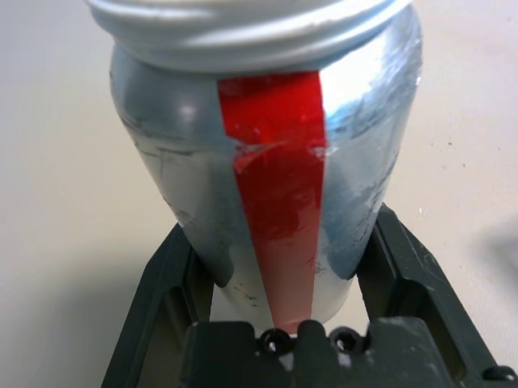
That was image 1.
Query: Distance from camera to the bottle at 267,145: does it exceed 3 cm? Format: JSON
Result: {"value": true}
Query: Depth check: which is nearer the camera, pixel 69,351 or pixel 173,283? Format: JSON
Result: {"value": "pixel 173,283"}
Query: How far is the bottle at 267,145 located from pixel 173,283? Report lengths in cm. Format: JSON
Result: {"value_cm": 4.8}
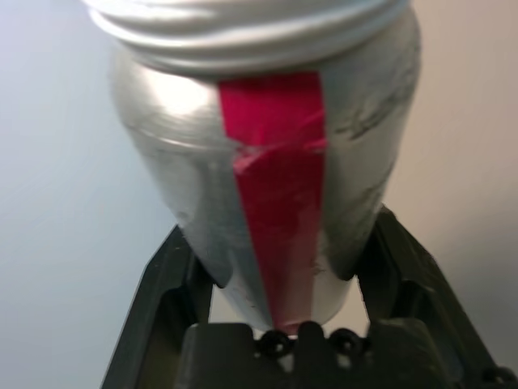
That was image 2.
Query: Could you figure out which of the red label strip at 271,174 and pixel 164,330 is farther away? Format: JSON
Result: {"value": "pixel 164,330"}
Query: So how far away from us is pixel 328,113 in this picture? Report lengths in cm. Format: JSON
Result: {"value_cm": 5.0}
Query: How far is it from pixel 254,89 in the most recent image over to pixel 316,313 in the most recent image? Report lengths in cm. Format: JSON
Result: {"value_cm": 7.5}
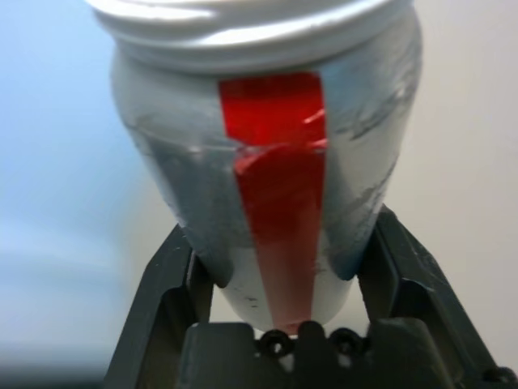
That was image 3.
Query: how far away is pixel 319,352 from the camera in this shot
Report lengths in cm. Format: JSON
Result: {"value_cm": 5.9}
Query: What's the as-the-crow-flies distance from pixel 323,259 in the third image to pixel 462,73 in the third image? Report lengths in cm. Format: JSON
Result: {"value_cm": 23.8}
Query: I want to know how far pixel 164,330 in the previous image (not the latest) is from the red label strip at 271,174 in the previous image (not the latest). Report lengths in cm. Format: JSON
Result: {"value_cm": 4.8}
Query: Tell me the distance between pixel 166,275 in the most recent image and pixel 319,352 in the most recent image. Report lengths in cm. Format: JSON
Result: {"value_cm": 4.3}
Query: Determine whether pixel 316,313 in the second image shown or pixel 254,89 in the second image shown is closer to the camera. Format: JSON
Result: {"value": "pixel 254,89 in the second image shown"}
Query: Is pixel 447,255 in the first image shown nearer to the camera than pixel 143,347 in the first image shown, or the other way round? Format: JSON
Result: {"value": "pixel 143,347 in the first image shown"}
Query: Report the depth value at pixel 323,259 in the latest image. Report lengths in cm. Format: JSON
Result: {"value_cm": 7.8}
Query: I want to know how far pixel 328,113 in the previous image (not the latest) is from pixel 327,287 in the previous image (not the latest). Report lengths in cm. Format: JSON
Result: {"value_cm": 5.6}
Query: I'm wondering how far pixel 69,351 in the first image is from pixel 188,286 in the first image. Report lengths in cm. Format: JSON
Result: {"value_cm": 10.0}
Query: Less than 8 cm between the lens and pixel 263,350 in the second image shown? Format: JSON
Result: {"value": true}
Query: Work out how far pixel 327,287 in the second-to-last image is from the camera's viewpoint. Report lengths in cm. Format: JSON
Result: {"value_cm": 8.9}
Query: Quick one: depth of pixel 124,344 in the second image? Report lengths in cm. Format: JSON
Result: {"value_cm": 6.7}
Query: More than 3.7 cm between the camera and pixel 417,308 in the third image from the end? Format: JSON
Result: {"value": true}
